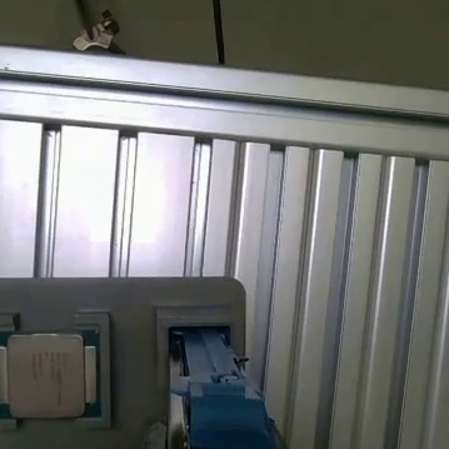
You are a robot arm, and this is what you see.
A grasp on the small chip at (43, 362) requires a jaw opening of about 3.7 cm.
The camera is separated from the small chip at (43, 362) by 23.6 cm.
